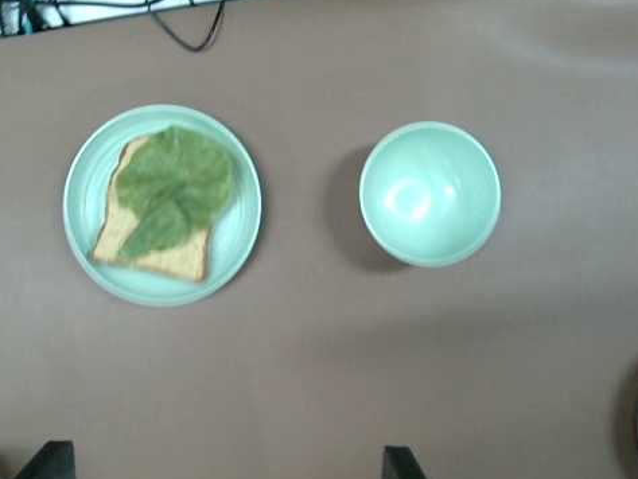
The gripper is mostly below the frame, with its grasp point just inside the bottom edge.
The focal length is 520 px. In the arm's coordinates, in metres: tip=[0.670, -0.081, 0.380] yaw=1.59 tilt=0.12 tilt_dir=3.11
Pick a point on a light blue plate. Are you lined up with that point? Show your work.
Light blue plate: at (236, 225)
Going straight down, the gripper lands at: (252, 346)
Offset right in the image ≈ -0.014 m
Offset up in the image ≈ 0.126 m
Image right, in the arm's axes = (cos(yaw), sin(yaw)) = (cos(1.59), sin(1.59)) = (-0.019, 1.000)
Image up, in the arm's axes = (-sin(yaw), cos(yaw)) = (-1.000, -0.019)
Move = offset right × image right + offset up × image up = -0.014 × (-0.019, 1.000) + 0.126 × (-1.000, -0.019) = (-0.126, -0.016) m
Goal = tip + move = (0.670, -0.081) + (-0.126, -0.016) = (0.544, -0.097) m
Distance to move = √((-0.126)² + (-0.016)²) = 0.127 m
Lined up (within 0.02 m)? 0.127 ≥ 0.02, so no
